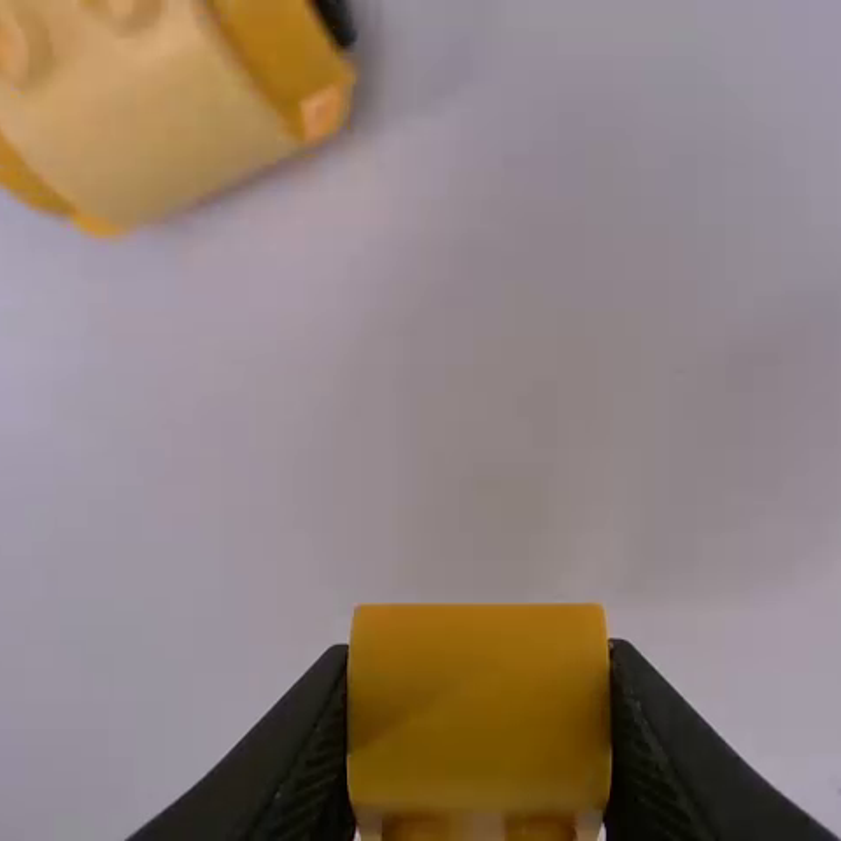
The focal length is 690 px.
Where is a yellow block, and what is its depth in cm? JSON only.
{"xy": [479, 701], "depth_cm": 8.2}
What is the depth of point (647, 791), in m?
0.072
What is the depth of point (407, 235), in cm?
13.4
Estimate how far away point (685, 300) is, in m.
0.139
